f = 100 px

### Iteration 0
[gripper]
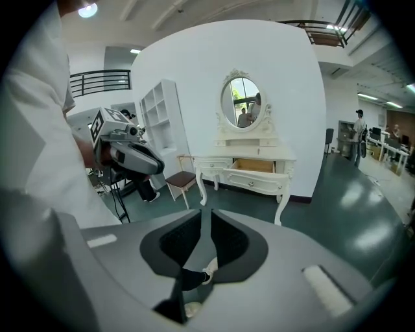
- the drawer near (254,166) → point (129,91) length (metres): 4.23
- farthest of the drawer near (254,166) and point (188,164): point (188,164)
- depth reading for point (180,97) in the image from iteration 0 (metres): 1.48

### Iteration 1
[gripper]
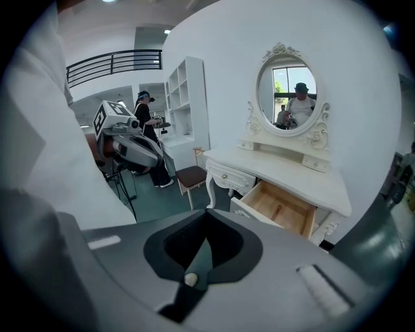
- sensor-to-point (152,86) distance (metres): 2.57
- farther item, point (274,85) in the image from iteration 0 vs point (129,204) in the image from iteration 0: point (129,204) in the image from iteration 0
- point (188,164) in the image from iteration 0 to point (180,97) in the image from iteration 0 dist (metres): 1.21
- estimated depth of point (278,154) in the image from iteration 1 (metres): 0.68
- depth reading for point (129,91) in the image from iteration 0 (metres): 2.34
